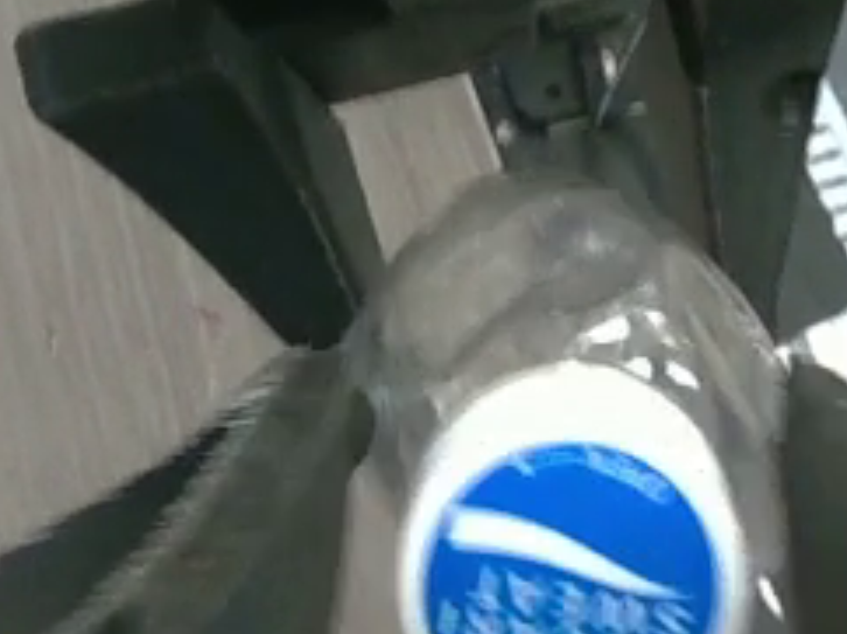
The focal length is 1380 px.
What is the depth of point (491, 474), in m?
0.112
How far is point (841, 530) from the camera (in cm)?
11.7
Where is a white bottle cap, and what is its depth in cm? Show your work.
Position in the image: (572, 558)
Opposite edges: (400, 593), (739, 525)
Size in pixels = sqrt((739 - 400)^2 + (593 - 525)^2) = 346 px
Real size ≈ 2.8 cm
Distance = focal length * real size / size in pixels = 1380 * 2.8 / 346 = 11.2 cm
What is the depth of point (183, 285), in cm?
46.7
